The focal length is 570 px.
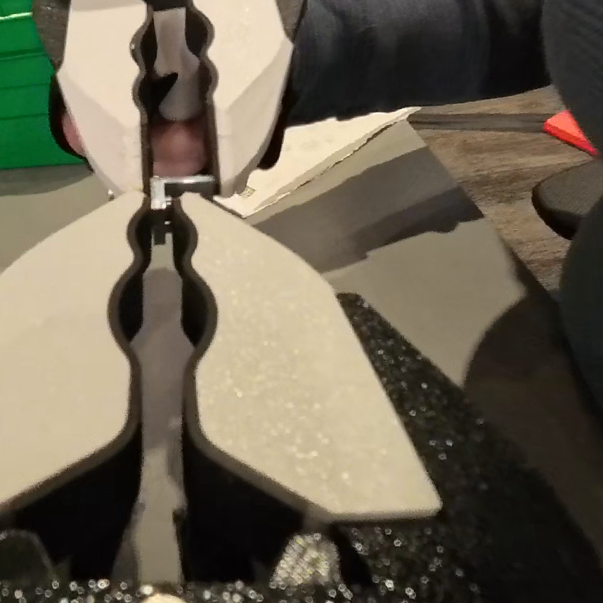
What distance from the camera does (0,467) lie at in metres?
0.06

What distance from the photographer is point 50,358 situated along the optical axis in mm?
77

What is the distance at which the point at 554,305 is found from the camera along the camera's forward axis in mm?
321

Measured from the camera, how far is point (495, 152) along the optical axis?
1735 mm

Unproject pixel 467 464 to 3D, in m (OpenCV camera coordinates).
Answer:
(0.018, 0.019, 0.079)

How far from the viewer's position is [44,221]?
381 mm

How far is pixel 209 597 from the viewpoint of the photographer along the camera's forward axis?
55mm

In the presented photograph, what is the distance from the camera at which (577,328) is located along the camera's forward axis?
0.928 feet

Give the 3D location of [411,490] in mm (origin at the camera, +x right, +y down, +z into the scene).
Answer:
(11, 21, 74)

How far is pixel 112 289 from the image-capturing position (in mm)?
91

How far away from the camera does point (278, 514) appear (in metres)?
0.07
